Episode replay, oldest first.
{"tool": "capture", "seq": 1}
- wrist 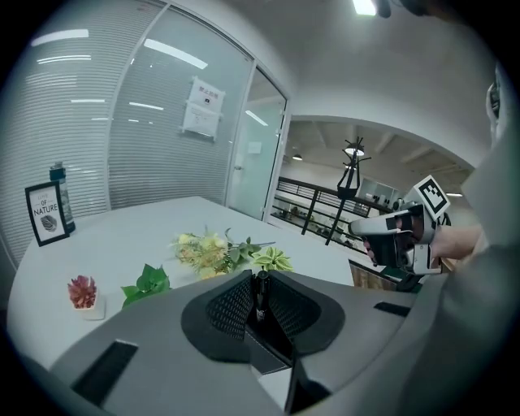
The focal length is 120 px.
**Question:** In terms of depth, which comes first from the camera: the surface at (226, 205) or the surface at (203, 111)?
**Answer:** the surface at (203, 111)

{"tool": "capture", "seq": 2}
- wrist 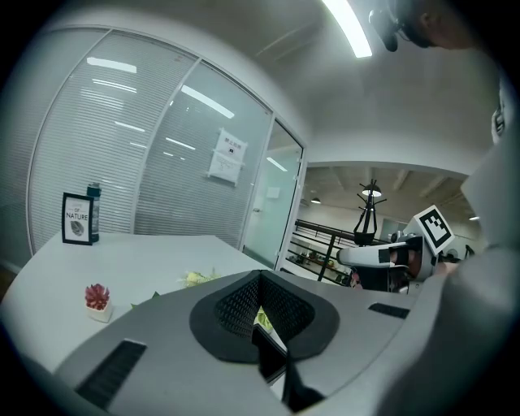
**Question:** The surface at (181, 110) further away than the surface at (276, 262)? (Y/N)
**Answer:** N

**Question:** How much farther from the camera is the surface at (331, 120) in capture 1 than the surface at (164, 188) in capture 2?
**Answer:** 0.78 m

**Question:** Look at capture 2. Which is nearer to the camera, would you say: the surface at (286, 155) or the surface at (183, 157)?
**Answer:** the surface at (183, 157)

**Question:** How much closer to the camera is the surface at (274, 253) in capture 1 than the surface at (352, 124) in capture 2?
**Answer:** 1.41 m

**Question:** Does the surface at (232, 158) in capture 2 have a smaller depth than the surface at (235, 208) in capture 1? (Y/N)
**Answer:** Y

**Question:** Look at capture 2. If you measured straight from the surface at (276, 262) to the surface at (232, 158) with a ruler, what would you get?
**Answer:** 1.84 m

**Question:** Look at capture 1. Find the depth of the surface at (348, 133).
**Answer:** 2.92 m

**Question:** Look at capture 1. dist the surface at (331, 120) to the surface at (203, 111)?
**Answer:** 1.92 m

